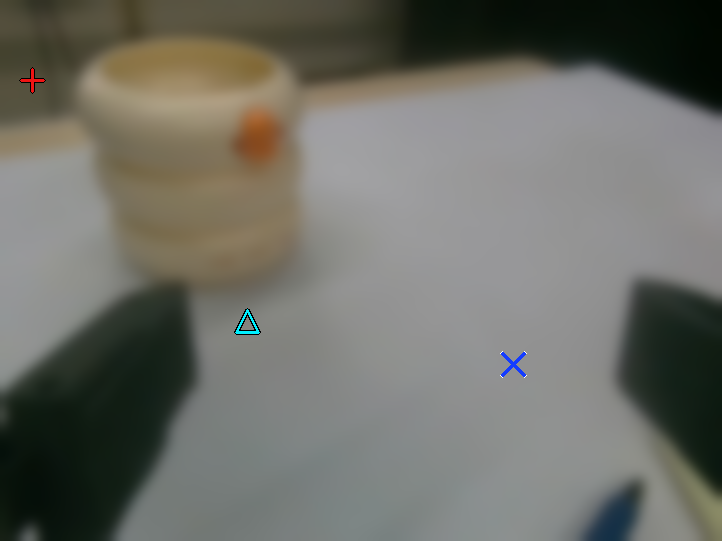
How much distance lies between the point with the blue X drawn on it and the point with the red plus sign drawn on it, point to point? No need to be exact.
Approx. 1381 mm
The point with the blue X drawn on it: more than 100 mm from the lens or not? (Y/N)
Y
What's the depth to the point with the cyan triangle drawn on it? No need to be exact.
Approx. 240 mm
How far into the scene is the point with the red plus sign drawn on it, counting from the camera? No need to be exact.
Approx. 1179 mm
